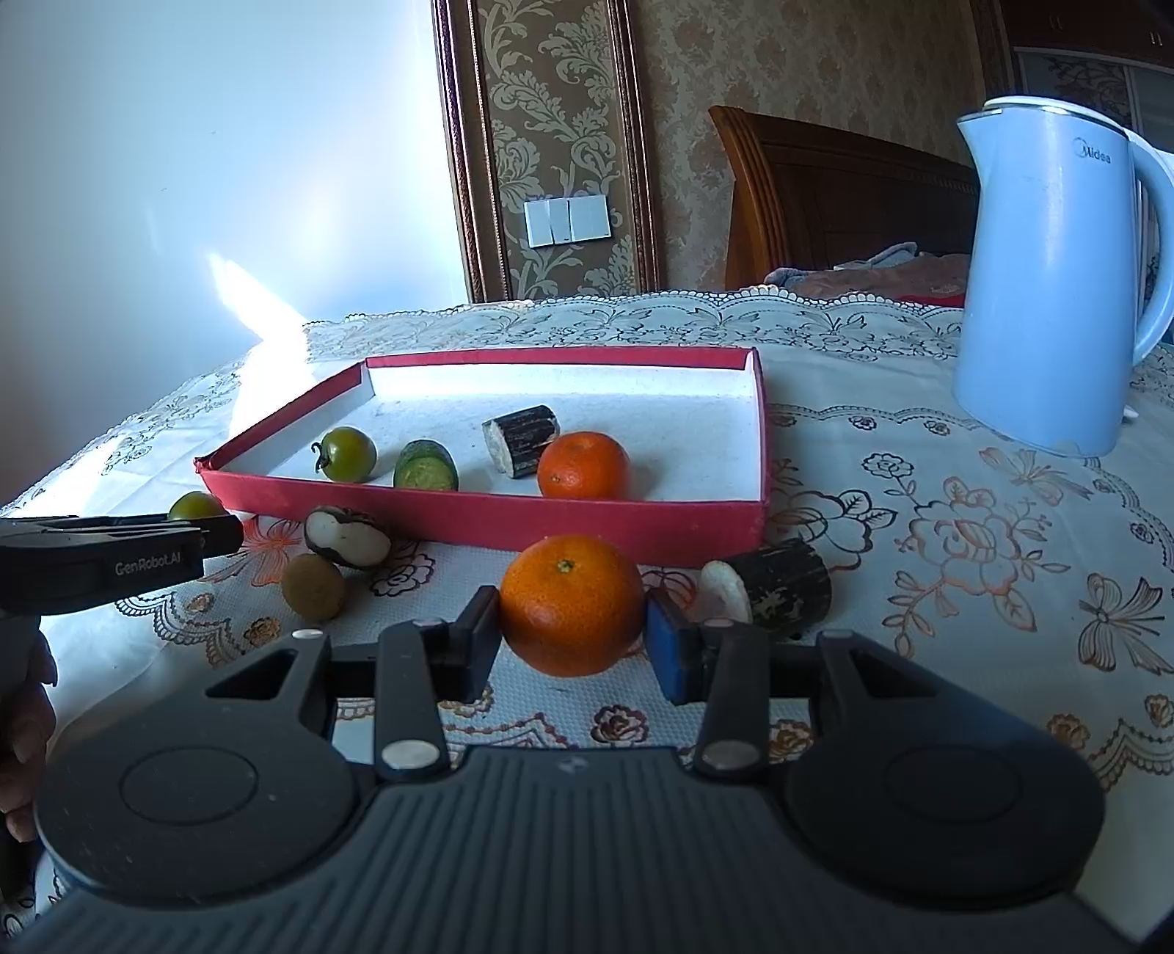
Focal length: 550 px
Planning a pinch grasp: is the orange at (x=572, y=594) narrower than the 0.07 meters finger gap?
yes
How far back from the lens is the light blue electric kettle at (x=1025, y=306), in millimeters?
246
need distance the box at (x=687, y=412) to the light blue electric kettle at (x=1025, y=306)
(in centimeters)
24.5
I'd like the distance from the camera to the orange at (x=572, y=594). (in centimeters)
12.7
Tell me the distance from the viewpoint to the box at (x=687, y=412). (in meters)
0.343
